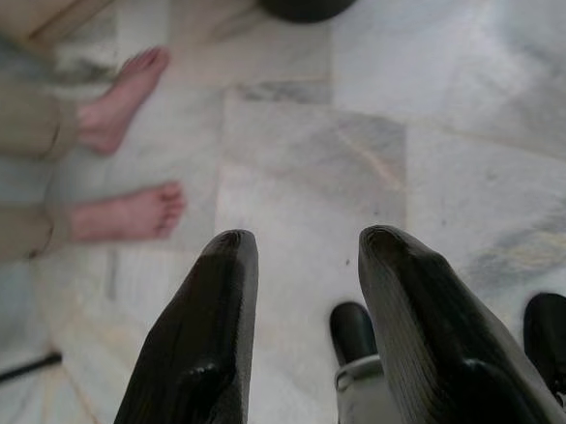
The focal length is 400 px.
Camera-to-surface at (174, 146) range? 77 cm
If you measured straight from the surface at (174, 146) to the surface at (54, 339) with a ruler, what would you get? 46 cm
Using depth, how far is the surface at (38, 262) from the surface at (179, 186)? 36 cm
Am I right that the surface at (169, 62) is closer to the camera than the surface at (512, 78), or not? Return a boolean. false
